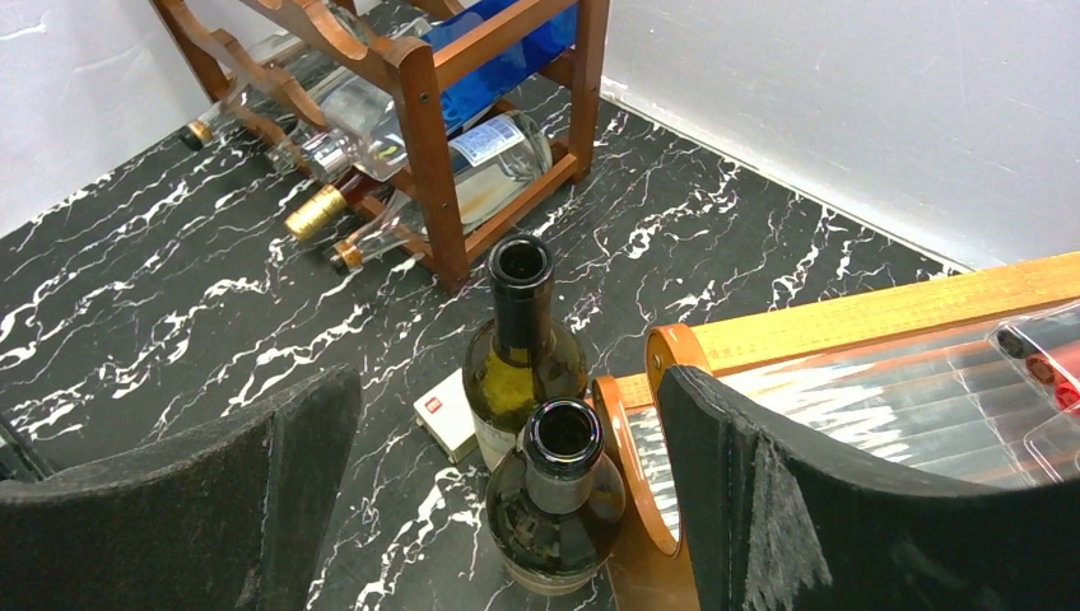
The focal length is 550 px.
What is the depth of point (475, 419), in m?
0.329
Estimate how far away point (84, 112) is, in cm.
64.5
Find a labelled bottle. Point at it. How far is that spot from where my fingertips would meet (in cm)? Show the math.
Where the fingertips would meet: pixel (511, 376), depth ≈ 14.9 cm
Labelled bottle: pixel (522, 369), depth ≈ 28.9 cm
Forward = object depth - fingertip depth = 28.9 - 14.9 = 14.0 cm
Right of the fingertips ≈ -0.2 cm
Down from the fingertips ≈ 1.3 cm
Distance = √(forward² + right² + down²) = √(14.0² + (-0.2)² + 1.3²) = 14.1 cm
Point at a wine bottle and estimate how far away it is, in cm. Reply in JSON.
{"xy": [557, 495], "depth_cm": 21.8}
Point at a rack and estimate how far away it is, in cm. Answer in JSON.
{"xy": [410, 70], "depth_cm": 35.1}
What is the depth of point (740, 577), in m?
0.097
